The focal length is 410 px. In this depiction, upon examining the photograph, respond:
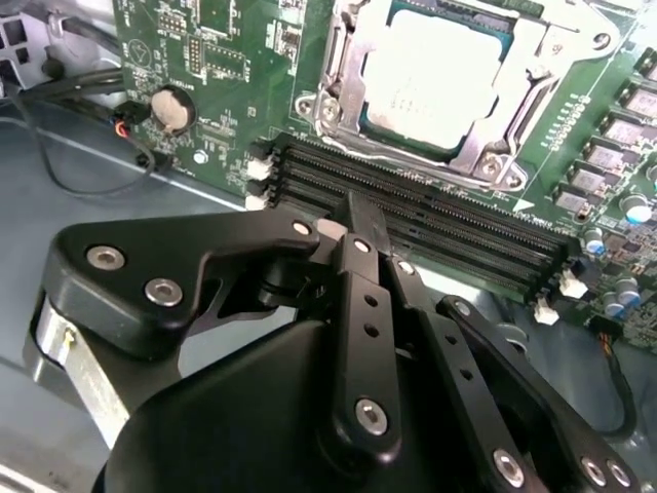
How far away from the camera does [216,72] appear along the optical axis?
0.184 metres

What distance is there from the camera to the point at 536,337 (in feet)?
0.648

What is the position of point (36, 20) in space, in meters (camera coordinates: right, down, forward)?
(-0.154, -0.118, 0.214)

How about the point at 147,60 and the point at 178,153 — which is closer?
the point at 147,60

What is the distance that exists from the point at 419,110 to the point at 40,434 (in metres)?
0.167

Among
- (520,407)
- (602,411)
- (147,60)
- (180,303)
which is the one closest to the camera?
(180,303)

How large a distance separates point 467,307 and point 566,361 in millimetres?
100

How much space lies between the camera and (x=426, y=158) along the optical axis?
171 mm

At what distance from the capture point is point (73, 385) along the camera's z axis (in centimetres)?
7.8

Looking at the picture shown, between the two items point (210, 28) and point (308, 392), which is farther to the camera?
point (210, 28)

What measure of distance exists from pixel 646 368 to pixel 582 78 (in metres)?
0.146

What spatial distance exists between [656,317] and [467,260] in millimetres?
90

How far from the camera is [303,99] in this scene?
0.178m

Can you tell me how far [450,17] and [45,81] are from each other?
0.743ft

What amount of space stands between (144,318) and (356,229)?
0.080 m

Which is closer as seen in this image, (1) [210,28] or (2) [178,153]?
(1) [210,28]

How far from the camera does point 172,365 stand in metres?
0.074

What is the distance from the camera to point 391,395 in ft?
0.231

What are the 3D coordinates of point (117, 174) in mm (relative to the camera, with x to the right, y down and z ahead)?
(-116, -38, 223)

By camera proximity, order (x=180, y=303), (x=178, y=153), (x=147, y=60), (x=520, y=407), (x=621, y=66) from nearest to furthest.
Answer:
(x=180, y=303)
(x=520, y=407)
(x=621, y=66)
(x=147, y=60)
(x=178, y=153)

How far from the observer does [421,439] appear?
0.244 ft

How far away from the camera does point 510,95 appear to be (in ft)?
0.474

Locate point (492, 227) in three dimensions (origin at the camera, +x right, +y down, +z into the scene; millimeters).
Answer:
(75, -7, 184)
